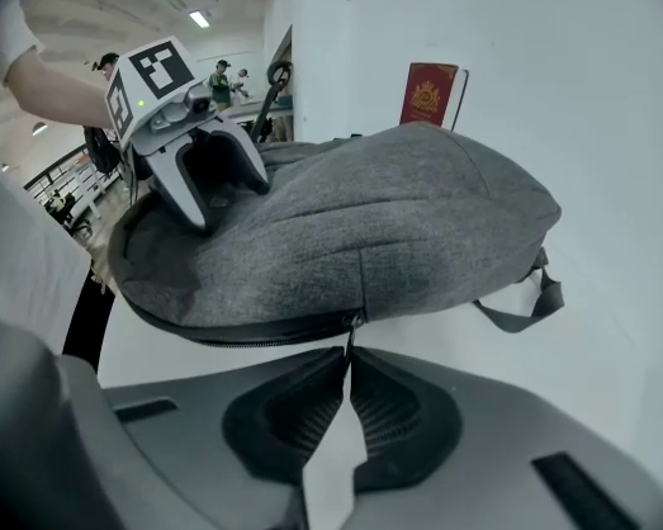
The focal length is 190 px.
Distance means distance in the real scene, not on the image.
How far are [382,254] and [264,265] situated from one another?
0.223 feet

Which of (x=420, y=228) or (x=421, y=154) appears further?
(x=421, y=154)

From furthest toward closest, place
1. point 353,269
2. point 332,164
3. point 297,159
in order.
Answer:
point 297,159 > point 332,164 > point 353,269

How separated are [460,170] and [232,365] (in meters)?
0.232

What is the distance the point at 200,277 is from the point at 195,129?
0.161 m

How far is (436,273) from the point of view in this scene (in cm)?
9.3

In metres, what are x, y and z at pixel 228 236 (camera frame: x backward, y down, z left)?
(-0.138, -0.021, 0.079)

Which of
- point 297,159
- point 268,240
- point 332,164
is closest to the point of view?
point 268,240

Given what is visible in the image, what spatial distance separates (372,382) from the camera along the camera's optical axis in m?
0.083

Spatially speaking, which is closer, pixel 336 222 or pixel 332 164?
pixel 336 222

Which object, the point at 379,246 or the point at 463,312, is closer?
the point at 379,246

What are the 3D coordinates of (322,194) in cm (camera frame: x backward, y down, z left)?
(-13.0, -5.0, 0.7)

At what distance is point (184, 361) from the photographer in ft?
0.408

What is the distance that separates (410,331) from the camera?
0.135 meters

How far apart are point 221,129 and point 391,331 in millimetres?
264

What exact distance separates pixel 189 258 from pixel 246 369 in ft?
0.381

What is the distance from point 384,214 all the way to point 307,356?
9.1cm

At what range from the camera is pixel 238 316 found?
0.101 meters

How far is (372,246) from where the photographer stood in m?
0.099

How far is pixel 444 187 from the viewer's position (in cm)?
12.3

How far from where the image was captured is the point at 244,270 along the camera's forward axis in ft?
0.378

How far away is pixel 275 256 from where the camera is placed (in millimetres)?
111

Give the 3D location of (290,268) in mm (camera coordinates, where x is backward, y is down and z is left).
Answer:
(-104, 2, 22)
